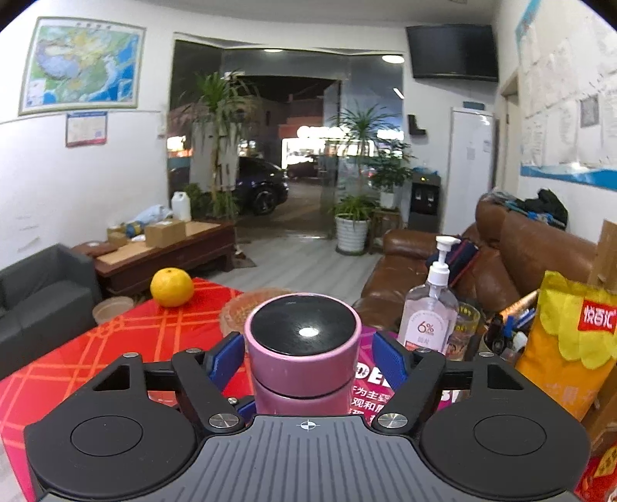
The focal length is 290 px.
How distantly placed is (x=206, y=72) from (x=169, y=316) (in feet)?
10.182

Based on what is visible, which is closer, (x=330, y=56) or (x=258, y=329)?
(x=258, y=329)

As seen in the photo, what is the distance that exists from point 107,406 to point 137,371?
2.2cm

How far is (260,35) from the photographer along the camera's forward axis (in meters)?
2.512

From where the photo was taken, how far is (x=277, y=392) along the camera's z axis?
0.392 feet

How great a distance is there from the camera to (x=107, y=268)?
1.462 meters

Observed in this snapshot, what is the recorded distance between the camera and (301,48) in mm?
2696

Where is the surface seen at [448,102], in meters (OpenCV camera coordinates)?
(1.476, -1.761, 2.484)

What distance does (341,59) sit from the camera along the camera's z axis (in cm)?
286.3

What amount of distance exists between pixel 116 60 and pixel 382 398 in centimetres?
291.9

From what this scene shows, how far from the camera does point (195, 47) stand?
2243mm

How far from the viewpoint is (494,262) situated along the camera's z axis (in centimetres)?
109.3

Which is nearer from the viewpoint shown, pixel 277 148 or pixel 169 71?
pixel 169 71

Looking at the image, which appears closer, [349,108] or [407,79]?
[407,79]

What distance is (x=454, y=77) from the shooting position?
2.271 meters

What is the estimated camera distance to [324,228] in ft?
11.805

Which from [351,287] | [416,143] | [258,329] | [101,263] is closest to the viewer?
[258,329]

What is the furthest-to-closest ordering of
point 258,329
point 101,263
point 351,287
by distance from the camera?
point 351,287 > point 101,263 > point 258,329

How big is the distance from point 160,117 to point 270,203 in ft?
5.803

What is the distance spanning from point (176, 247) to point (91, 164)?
1.099 metres

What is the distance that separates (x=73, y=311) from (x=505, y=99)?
3878 millimetres

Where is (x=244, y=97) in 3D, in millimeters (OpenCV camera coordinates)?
(-619, -1578, 2306)

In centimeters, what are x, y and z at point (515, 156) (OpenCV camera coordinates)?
(177.9, -95.5, 191.3)
